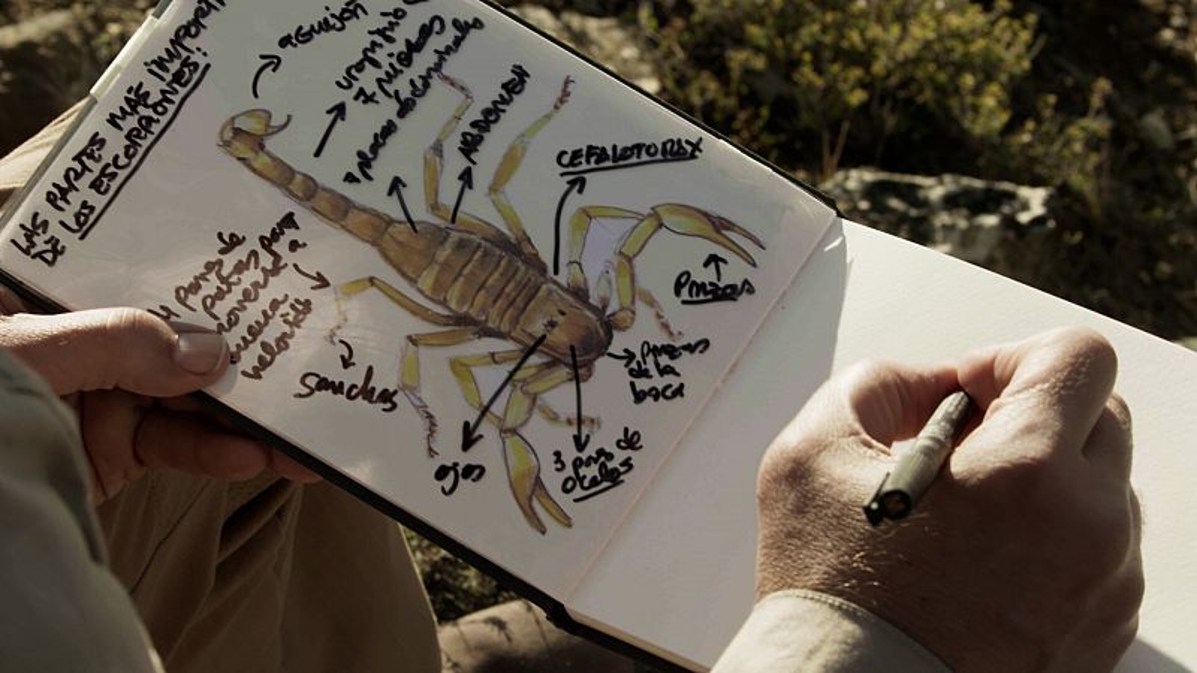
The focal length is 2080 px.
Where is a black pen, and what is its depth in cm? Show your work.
Pixel: (920, 461)
Edge pixels: (874, 525), (967, 394)
Size in pixels = √((967 - 874)² + (525 - 394)²) = 161 px
True size ≈ 4.3 cm
Depth = focal length · true size / size in pixels = 2080 · 4.3 / 161 = 55.6 cm
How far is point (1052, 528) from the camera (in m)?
0.56
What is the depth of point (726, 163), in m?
0.69
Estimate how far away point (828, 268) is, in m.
0.68
